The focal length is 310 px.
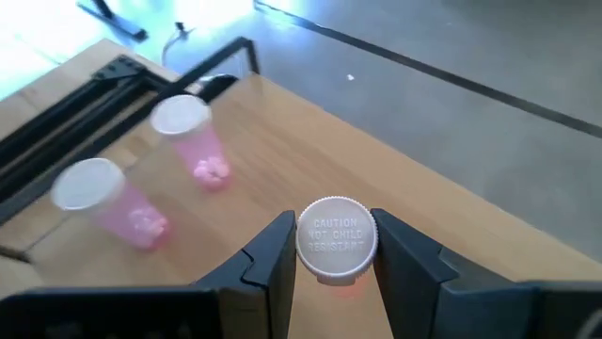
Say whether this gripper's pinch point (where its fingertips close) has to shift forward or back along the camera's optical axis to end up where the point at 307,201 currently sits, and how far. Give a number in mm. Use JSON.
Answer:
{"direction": "forward", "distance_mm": 78}

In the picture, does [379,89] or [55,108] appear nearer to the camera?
[55,108]

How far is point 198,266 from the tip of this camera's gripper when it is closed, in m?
0.099

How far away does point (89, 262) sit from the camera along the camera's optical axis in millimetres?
174

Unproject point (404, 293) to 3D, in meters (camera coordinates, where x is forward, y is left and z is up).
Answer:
(0.075, -0.024, -0.030)

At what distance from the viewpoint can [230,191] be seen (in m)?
0.193

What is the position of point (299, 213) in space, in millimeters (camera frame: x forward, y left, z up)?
(183, 4, -26)

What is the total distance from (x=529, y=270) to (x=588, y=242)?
4.444 feet

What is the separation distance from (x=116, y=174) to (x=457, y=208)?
0.182 metres

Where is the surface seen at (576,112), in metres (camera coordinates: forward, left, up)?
(1.464, -1.307, 0.278)

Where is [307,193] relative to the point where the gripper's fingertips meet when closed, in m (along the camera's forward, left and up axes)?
(0.081, 0.010, 0.004)

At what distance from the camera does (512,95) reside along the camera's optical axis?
1531mm

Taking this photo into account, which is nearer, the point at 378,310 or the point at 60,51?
the point at 378,310

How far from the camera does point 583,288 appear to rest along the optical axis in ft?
0.116

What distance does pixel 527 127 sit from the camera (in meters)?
1.418

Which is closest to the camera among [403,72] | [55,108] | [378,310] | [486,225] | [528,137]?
[378,310]

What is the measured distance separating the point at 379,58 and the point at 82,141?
1588mm

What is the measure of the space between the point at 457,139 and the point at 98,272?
4.844 ft

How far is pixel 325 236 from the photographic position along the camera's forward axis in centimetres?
9.3

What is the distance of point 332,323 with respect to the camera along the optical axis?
0.151 metres

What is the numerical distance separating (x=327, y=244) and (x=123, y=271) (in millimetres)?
139

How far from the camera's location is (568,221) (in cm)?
116.7

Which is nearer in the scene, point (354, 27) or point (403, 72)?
point (403, 72)

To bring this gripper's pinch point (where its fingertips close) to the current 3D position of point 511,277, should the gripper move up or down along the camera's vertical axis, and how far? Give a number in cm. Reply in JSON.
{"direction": "down", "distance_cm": 3.8}

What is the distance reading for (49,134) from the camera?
0.416m

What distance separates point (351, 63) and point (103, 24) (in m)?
1.720

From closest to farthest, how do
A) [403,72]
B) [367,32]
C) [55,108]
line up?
[55,108]
[403,72]
[367,32]
